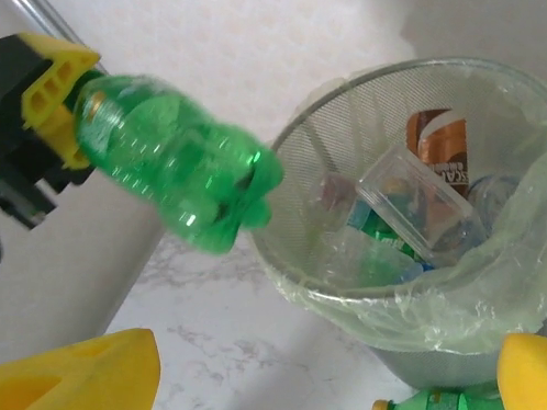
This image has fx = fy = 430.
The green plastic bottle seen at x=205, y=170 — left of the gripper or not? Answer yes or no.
yes

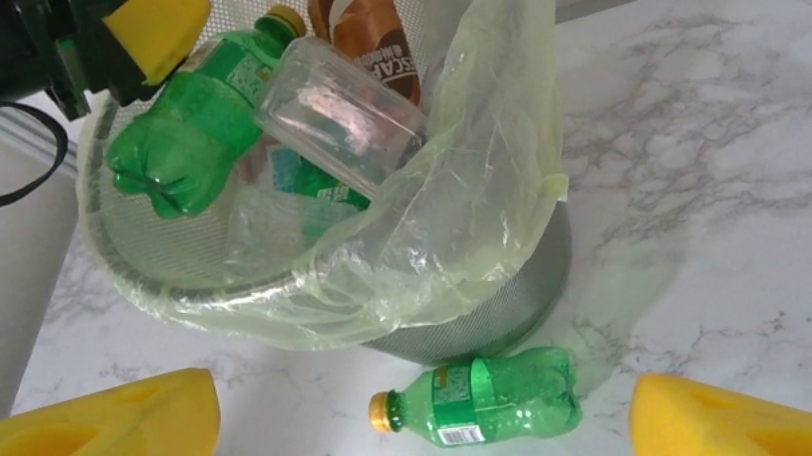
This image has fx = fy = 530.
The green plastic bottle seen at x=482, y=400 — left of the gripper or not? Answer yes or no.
no

